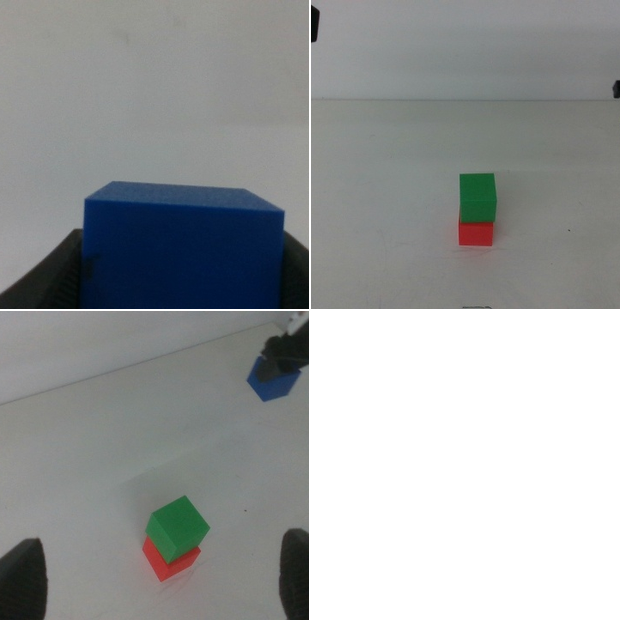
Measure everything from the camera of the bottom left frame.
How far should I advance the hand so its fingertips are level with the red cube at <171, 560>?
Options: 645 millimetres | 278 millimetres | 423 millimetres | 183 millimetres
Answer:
278 millimetres
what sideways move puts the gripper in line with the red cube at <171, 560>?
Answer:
16 millimetres right
